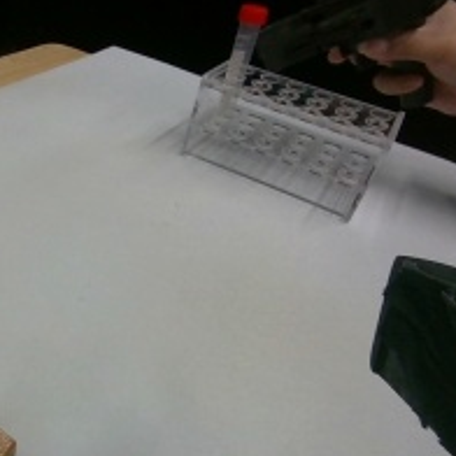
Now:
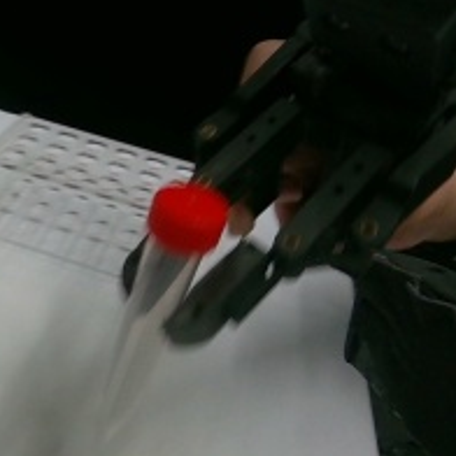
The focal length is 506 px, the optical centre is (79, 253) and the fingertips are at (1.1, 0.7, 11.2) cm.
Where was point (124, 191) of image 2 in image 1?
[320, 124]
